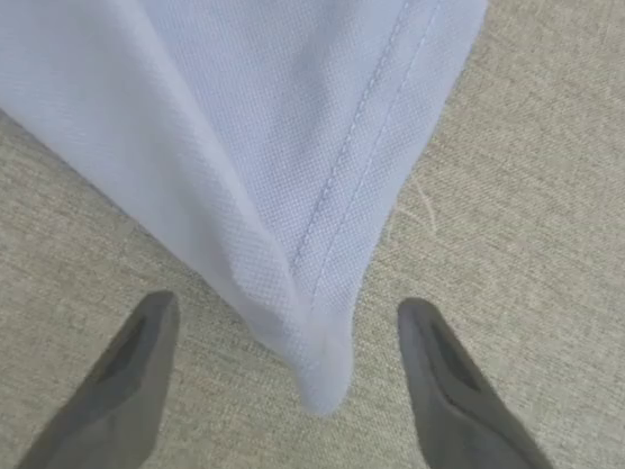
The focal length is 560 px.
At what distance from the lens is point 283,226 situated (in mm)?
133

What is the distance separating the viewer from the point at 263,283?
4.72 inches

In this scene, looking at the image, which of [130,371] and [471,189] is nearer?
[130,371]

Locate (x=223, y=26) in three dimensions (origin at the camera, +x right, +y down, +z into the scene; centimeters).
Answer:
(-2.2, -5.1, 13.6)

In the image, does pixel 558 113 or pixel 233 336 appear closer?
pixel 233 336

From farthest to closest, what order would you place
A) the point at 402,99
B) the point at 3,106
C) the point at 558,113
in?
the point at 558,113 → the point at 402,99 → the point at 3,106

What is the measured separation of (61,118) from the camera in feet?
0.405

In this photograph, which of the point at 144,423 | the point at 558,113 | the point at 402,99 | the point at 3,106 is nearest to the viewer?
the point at 144,423

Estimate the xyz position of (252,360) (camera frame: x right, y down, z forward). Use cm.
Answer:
(-1.5, 3.1, 13.5)

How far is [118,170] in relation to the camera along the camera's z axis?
0.125 m

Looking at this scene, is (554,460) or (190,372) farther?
(554,460)

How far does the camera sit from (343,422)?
141 mm

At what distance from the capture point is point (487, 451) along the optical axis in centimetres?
7.5

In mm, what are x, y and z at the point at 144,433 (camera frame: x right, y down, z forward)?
(-25, 30, 82)

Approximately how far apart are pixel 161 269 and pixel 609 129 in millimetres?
137

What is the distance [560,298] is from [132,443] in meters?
0.127

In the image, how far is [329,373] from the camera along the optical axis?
13.5 centimetres

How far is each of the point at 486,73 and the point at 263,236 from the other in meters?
0.084

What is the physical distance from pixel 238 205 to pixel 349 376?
52 mm

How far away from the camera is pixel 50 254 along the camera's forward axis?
0.123 metres

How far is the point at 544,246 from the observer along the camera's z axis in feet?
0.526

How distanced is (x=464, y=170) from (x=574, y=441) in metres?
0.083

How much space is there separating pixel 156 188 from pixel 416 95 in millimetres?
70
